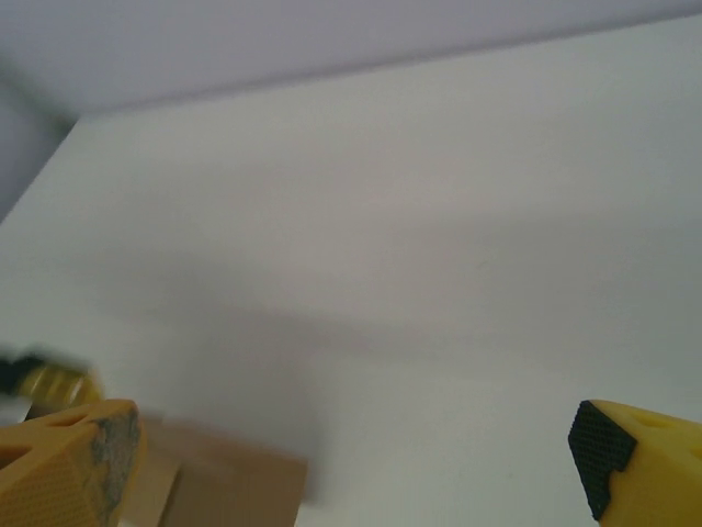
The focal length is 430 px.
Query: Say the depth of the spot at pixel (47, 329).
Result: 51.2 centimeters
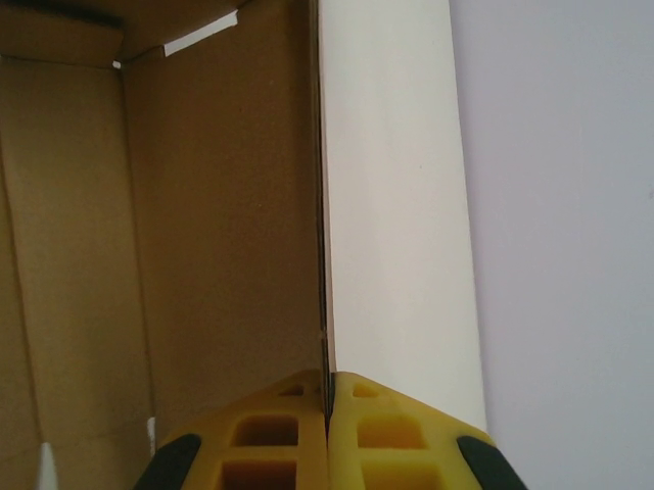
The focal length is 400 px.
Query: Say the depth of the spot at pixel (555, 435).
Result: 50.1 centimeters
